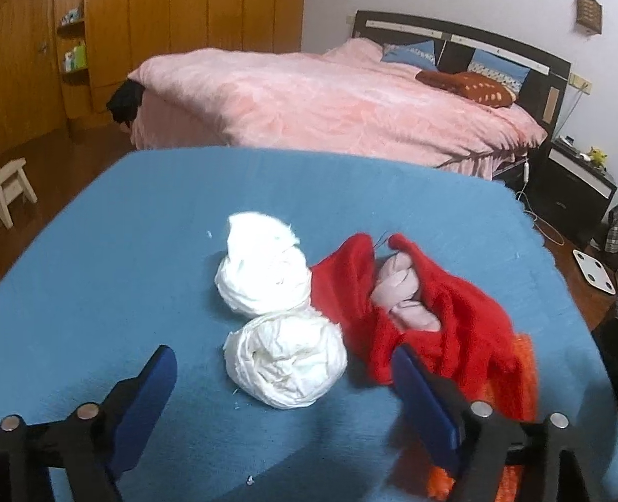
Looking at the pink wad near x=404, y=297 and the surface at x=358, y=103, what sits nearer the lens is the pink wad near x=404, y=297.
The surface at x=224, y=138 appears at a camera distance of 54.3 cm.
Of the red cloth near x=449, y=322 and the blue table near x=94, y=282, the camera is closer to the red cloth.
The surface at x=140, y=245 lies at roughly 23.3 cm from the camera.
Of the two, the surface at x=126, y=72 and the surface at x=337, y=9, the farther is the surface at x=337, y=9.
